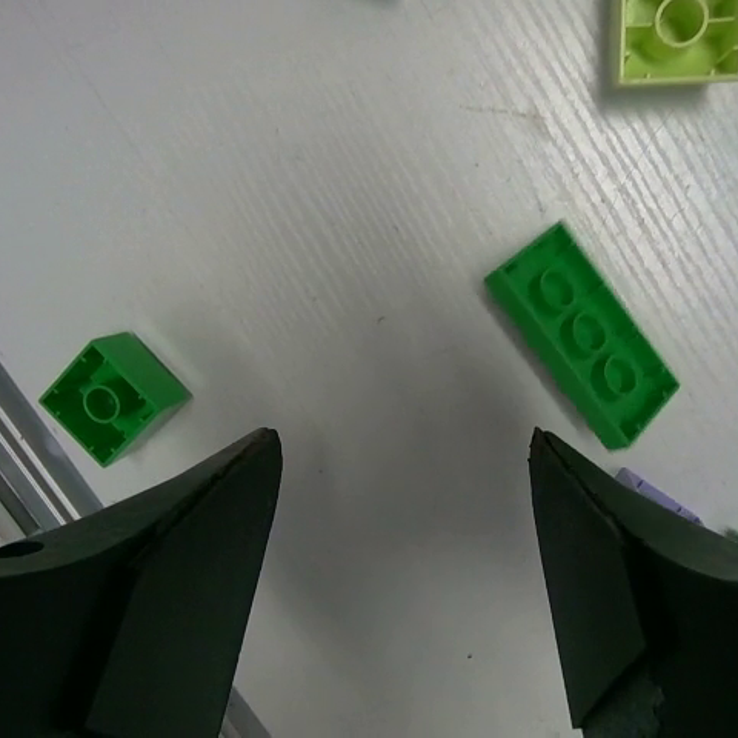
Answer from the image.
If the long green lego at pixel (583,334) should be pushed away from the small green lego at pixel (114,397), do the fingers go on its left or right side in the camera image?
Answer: Left
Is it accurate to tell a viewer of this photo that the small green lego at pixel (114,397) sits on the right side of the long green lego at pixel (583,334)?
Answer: No
